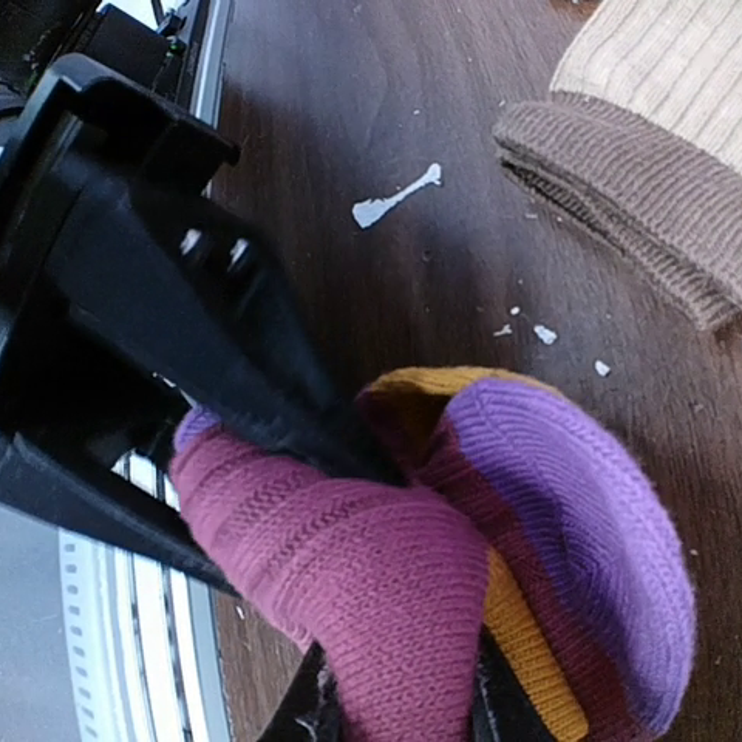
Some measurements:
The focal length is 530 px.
Before approaching the brown cuff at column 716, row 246, how far must I move horizontally and vertically to be lined up? 49 mm right, then 76 mm up
Estimate how much forward motion is left before the fingertips draw level with the brown cuff. 10 mm
